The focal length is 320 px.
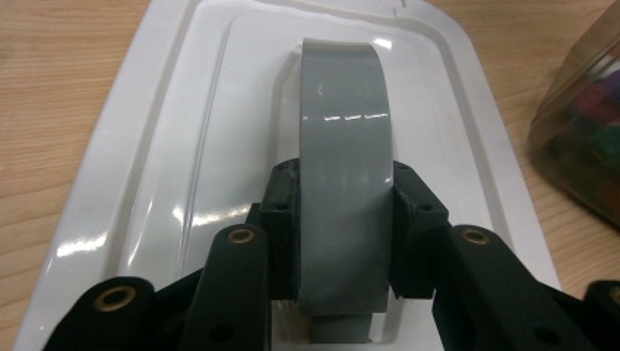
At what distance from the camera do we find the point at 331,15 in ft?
0.624

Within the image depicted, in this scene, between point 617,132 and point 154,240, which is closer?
point 154,240

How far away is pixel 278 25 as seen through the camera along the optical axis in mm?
180

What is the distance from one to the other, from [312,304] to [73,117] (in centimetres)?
13.3

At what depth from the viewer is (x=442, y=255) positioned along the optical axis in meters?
0.070

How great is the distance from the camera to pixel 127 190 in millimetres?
124

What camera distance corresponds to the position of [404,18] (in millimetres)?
198

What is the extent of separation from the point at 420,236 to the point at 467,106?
0.125m

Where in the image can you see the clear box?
(585, 146)

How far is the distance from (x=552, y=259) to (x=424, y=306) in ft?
0.268

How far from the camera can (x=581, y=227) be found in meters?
0.148

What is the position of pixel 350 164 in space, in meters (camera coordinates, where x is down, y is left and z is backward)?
(-0.003, -0.011, -0.085)

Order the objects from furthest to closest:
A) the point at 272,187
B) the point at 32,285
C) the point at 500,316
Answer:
the point at 32,285 > the point at 272,187 > the point at 500,316

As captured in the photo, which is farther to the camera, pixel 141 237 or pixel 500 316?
pixel 141 237

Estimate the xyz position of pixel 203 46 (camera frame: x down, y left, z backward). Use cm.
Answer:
(-6.8, 5.6, -16.6)

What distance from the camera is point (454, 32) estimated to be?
0.198m

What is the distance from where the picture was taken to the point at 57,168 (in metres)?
0.129

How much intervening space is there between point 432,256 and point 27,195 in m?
0.148
